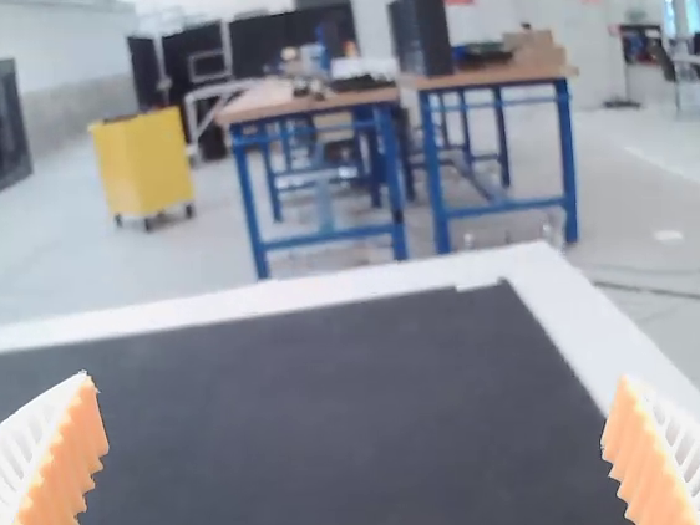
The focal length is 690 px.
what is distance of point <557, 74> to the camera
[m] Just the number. 2.74
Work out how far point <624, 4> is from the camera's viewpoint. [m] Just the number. 6.84
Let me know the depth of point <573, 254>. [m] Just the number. 3.22
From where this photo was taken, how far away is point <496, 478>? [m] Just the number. 0.56
